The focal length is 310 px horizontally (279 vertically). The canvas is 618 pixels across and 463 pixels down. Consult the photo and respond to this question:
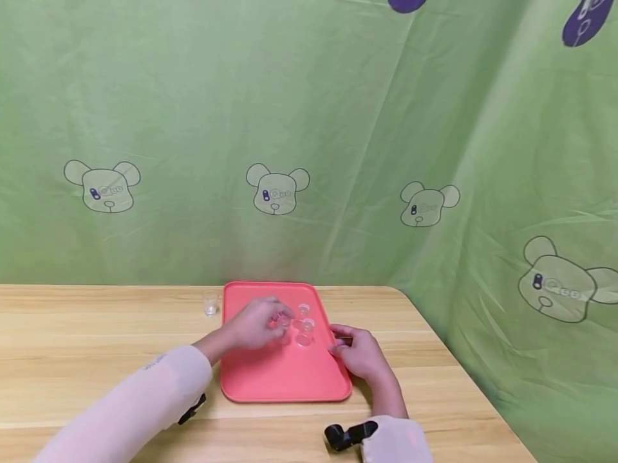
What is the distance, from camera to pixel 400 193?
0.683 m

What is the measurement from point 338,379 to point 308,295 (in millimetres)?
220

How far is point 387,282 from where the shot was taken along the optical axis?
82.5 cm

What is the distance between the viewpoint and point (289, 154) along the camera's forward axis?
1.862 ft

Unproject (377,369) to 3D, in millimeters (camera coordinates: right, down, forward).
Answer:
(102, 235, 504)

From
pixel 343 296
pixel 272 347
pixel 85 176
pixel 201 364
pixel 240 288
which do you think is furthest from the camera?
pixel 343 296

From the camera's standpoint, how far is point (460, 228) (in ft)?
2.285

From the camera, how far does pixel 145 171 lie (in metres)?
0.516

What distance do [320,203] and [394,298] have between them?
13.42 inches

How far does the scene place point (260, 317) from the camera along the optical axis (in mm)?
503

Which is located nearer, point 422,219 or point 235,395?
point 235,395

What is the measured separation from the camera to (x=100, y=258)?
0.589 meters

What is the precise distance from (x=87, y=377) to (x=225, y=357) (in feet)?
0.733

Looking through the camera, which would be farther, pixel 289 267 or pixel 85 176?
pixel 289 267

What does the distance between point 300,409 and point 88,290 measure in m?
0.485

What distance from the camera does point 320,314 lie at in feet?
2.257

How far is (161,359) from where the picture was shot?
14.42 inches

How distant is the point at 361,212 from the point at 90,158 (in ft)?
1.738

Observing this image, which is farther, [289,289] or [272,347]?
[289,289]

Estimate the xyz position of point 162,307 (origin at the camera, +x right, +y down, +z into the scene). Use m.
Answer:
(-0.306, 0.180, 0.615)

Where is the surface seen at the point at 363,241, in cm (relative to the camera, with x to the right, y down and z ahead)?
(11.9, 2.4, 73.8)

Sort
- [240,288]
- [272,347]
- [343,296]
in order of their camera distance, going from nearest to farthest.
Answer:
[272,347], [240,288], [343,296]

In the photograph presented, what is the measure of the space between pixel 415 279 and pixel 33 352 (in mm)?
802
